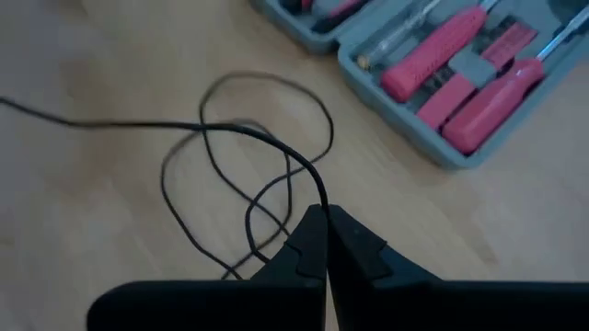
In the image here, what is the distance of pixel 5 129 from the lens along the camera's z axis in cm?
22.0

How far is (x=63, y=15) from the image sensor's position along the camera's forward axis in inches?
9.98

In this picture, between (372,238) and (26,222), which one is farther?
(26,222)

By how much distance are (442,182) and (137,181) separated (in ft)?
0.69

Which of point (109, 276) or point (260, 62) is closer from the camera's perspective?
point (109, 276)

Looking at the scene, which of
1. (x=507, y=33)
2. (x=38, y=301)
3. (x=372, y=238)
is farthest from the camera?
(x=507, y=33)

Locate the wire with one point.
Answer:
[267,138]

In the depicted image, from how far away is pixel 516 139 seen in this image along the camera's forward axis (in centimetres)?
21.7

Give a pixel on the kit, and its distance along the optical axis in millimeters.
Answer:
(432,83), 211 millimeters

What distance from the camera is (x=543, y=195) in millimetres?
205

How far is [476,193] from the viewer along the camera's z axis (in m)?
0.20

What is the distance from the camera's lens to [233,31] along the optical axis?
24.7 centimetres

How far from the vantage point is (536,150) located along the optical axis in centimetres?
21.5

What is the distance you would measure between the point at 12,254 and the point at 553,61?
39.1 centimetres

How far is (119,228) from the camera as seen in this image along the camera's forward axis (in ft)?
0.65

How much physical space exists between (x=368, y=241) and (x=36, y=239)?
22.6 centimetres

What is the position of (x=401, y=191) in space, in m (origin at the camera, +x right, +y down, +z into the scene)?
(0.072, 0.017, 0.205)

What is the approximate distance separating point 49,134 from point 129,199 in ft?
0.27

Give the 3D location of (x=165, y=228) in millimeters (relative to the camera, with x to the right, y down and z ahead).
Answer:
(-87, 41, 198)
